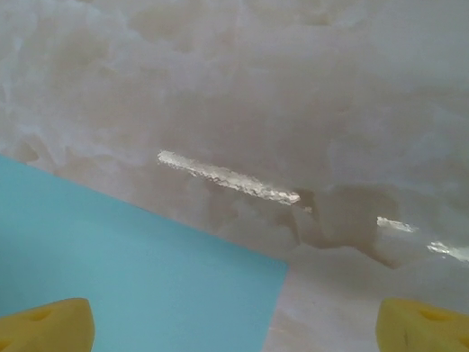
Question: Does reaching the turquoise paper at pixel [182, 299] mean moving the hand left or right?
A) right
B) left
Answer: B

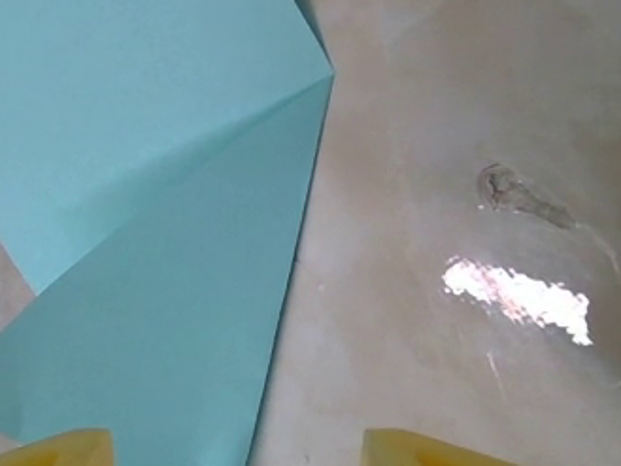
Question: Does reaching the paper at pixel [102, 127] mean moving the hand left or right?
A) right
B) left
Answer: B

